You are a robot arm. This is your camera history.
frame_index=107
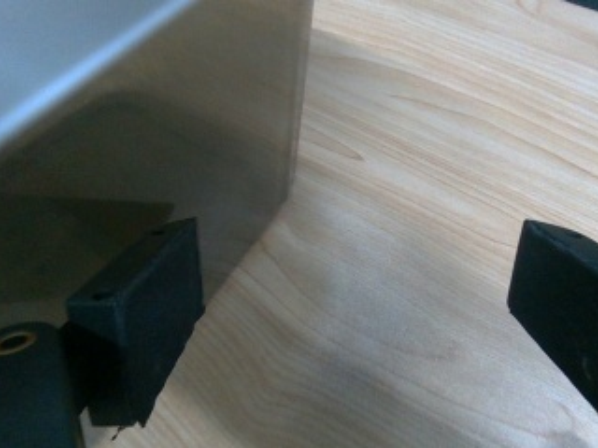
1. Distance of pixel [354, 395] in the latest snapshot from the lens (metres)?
0.138 meters.
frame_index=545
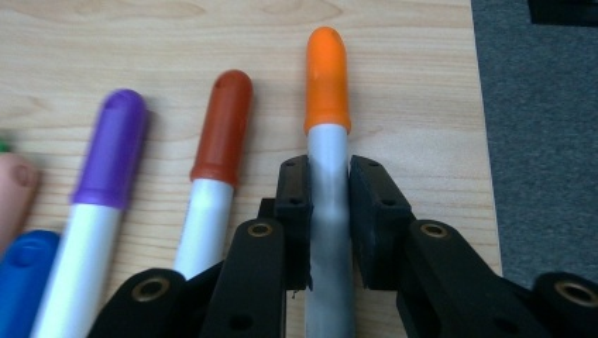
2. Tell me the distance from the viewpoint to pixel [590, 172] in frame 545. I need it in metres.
0.786 meters.
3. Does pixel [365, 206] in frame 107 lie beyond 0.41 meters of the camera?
No.
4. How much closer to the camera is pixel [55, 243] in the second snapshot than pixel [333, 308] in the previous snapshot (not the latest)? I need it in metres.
0.053 meters.
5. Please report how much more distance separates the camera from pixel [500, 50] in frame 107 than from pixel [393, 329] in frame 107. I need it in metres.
0.082 meters.
